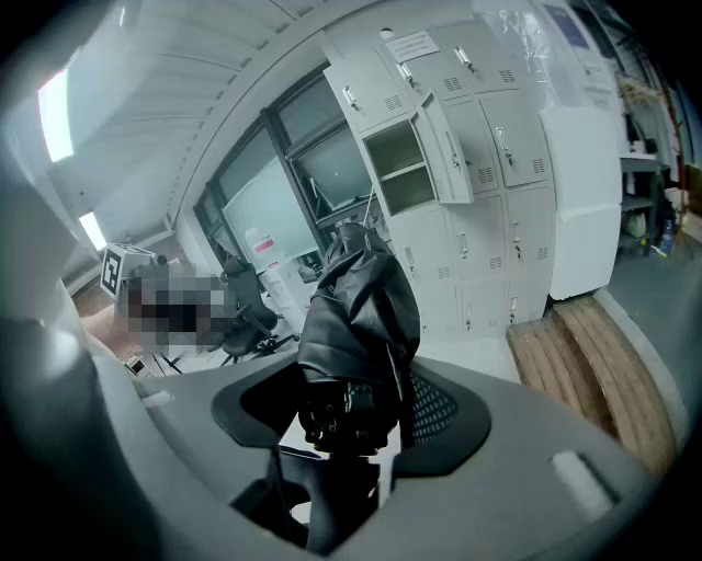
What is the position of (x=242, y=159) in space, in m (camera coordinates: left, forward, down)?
(1.534, 1.792, -1.661)

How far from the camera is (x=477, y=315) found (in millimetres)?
881

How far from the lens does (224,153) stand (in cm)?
170.7

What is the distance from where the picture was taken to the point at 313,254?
2.132 m

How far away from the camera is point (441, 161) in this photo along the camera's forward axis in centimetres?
52.4

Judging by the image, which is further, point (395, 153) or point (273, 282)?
point (273, 282)

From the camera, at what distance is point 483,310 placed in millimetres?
853

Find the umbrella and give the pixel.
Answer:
(358, 312)

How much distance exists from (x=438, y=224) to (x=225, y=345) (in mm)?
2041

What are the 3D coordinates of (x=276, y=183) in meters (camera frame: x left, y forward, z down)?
(0.915, 1.768, -1.145)

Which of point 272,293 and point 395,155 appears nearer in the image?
point 395,155

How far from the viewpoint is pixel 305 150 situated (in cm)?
143.3

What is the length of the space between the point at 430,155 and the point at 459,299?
2.587 ft

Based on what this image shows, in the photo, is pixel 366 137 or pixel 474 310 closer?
pixel 366 137

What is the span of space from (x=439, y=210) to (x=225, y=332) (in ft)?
7.178

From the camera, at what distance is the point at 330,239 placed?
194.5cm

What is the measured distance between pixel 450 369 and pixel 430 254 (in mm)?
851

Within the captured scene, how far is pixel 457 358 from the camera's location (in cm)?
93.1
